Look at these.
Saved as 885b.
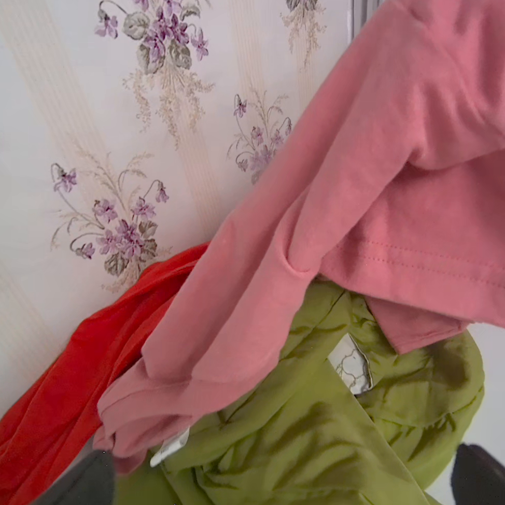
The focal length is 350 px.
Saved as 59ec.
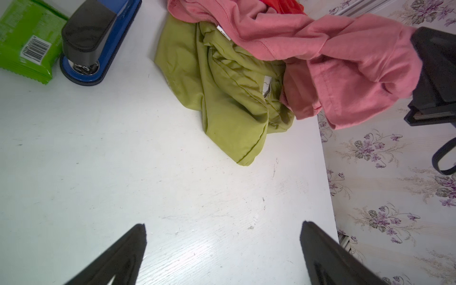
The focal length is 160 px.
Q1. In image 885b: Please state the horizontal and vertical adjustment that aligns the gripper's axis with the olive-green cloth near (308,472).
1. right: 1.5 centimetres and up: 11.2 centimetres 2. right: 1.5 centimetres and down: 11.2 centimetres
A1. 2

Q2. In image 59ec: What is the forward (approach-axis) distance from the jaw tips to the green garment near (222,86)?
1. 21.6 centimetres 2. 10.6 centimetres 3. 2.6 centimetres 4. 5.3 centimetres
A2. 1

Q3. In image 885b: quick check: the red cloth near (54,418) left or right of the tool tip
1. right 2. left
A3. 2

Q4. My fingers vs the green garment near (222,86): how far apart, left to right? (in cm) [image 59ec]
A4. left: 0.1 centimetres

